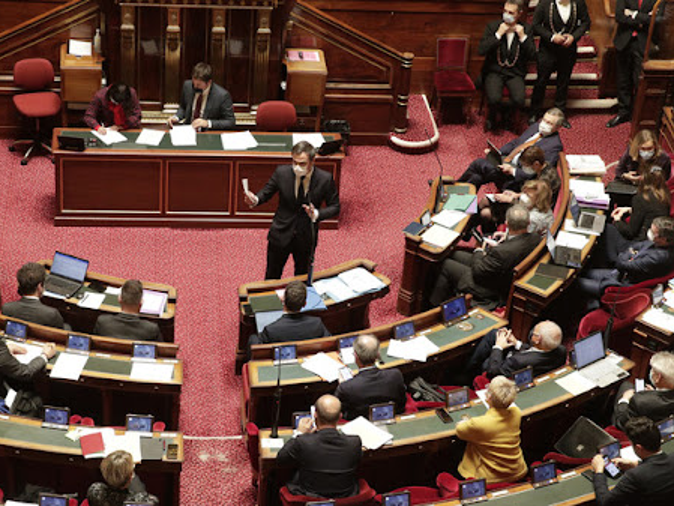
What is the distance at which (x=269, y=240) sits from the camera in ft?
27.9

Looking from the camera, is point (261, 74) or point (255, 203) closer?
point (255, 203)

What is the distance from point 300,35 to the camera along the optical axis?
11.4m

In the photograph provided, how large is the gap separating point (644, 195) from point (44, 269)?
4619 millimetres

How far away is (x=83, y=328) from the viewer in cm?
784

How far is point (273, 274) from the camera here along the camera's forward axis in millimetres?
8639

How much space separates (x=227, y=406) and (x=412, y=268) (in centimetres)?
198

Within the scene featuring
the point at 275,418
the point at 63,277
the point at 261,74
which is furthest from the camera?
the point at 261,74

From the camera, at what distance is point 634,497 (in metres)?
6.10

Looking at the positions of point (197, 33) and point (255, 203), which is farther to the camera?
point (197, 33)

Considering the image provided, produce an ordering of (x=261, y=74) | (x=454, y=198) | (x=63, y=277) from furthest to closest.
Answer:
(x=261, y=74) → (x=454, y=198) → (x=63, y=277)

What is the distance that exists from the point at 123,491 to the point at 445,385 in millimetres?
2804

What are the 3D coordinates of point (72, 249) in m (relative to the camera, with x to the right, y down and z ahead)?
(-2.26, -0.03, 9.50)

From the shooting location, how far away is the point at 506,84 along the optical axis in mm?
11780

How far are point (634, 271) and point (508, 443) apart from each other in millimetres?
2410

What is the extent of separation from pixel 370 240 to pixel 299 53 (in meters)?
2.37

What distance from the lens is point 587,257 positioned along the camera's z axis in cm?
860

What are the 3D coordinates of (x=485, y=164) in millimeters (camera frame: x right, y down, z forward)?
(1283, -765, 9666)

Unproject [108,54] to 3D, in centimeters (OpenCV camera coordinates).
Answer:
(-223, -194, 1085)

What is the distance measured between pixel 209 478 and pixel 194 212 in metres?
3.37

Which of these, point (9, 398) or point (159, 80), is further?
point (159, 80)

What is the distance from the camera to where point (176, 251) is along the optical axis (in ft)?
31.6

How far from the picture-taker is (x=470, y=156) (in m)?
11.4
